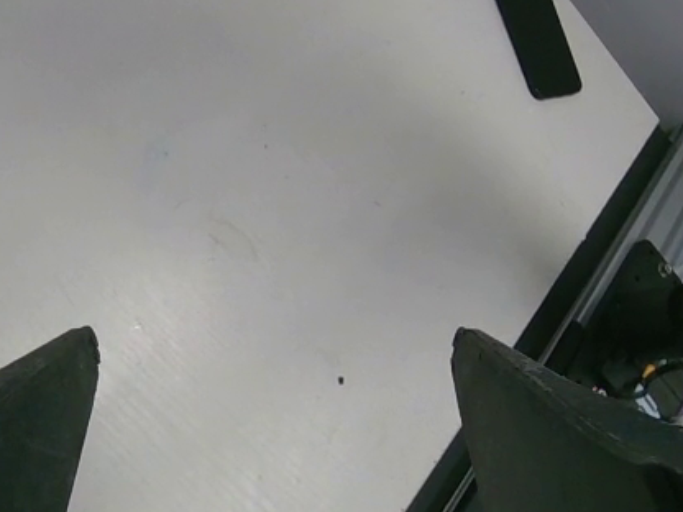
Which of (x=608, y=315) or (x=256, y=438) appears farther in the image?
(x=608, y=315)

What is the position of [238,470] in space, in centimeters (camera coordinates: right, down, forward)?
(-6.6, 13.7, 40.4)

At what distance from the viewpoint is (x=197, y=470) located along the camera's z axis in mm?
390

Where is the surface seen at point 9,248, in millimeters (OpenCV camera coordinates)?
(-196, -5, 363)

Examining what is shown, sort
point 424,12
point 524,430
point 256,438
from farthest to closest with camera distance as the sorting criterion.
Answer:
point 424,12
point 256,438
point 524,430

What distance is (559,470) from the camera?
9.5 centimetres

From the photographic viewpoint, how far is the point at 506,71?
63.2 centimetres

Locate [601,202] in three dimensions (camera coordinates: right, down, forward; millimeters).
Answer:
(254, -52, 659)

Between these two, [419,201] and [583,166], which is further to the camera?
[583,166]

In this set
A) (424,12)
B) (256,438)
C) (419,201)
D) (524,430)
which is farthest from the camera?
(424,12)

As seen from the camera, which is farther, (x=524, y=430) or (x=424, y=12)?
(x=424, y=12)

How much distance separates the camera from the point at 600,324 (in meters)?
0.602

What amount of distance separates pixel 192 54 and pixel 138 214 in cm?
13.0

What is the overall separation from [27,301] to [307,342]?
0.614 ft

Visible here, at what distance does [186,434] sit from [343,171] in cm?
23.1

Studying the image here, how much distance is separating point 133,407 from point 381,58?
351 millimetres

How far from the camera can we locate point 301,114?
1.630 feet

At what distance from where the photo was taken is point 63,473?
121 mm

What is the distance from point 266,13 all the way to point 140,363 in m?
0.288

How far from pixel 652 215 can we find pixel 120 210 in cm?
54.5

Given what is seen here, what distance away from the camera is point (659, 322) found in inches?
22.07

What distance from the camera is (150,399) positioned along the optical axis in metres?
0.385

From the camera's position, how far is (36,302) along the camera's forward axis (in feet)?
1.193
